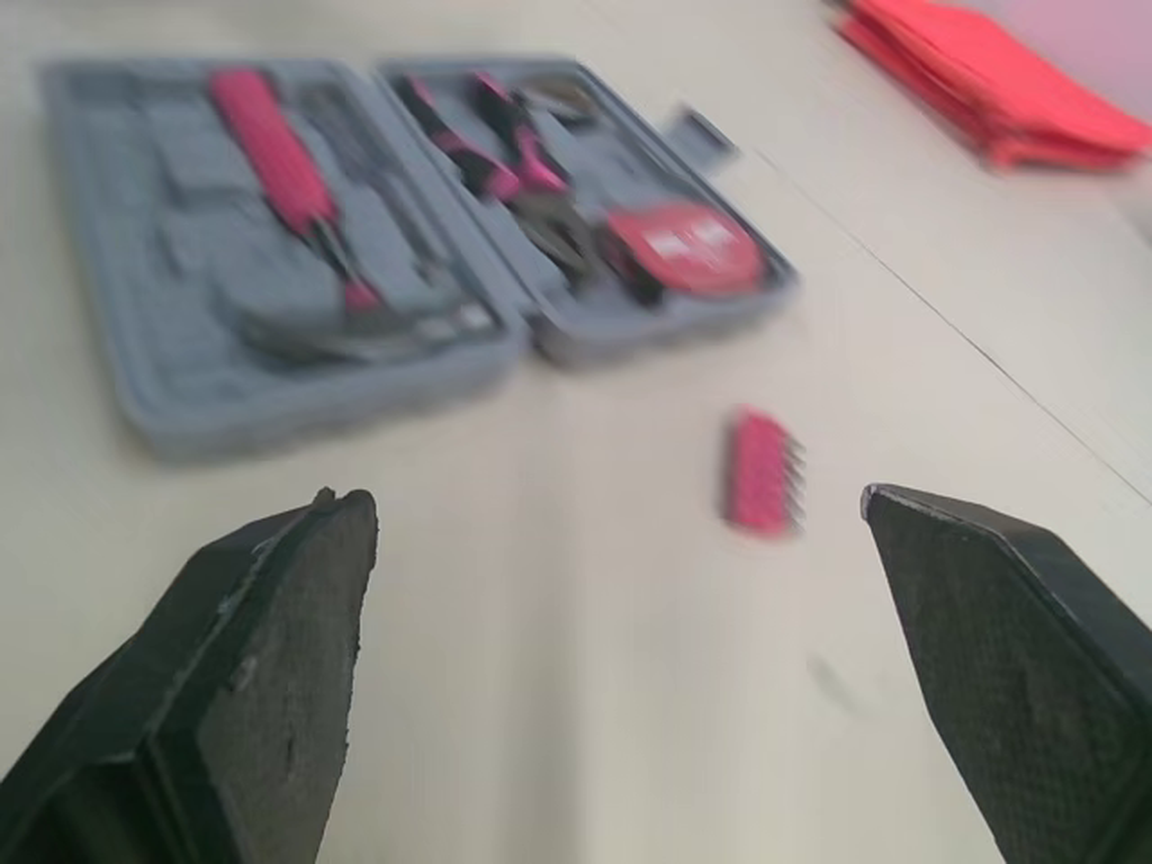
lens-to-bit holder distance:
22.9 cm
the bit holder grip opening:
2.6 cm
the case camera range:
25.2 cm
